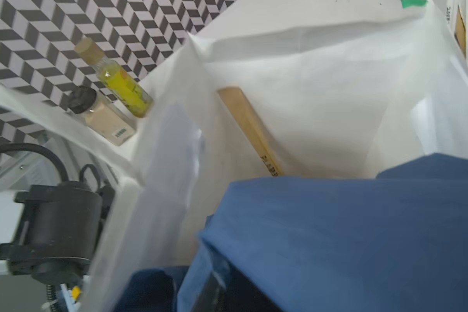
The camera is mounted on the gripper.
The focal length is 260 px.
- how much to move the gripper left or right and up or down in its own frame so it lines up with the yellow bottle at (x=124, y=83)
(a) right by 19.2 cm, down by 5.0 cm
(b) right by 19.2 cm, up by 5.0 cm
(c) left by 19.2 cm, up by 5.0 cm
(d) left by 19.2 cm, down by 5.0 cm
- d
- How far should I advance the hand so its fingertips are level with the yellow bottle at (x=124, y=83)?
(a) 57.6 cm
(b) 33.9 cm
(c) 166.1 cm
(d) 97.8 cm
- b
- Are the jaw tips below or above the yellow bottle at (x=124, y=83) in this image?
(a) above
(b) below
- b
